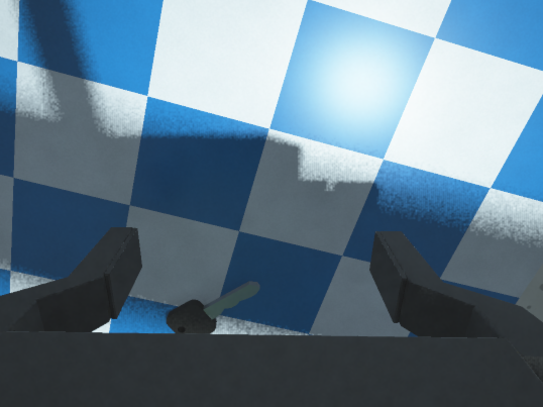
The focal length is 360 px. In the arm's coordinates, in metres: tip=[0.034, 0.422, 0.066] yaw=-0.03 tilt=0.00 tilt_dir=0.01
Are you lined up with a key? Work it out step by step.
Key: at (208, 313)
Where the gripper would land: (256, 215)
Offset right in the picture: about -0.023 m
Offset up in the picture: about -0.053 m
Picture right, in the arm's axes = (cos(yaw), sin(yaw)) = (cos(-0.03), sin(-0.03)) = (1.000, -0.030)
Picture up, in the arm's axes = (-sin(yaw), cos(yaw)) = (0.030, 1.000)
Move = offset right * picture right + offset up * picture up = -0.023 * (1.000, -0.030) + (-0.053) * (0.030, 1.000) = (-0.025, -0.052) m
New position = tip + move = (0.034, 0.422) + (-0.025, -0.052) = (0.009, 0.370) m
Distance to move = sqrt((-0.025)^2 + (-0.052)^2) = 0.058 m
Lined up (within 0.02 m)? 0.058 >= 0.02, so no
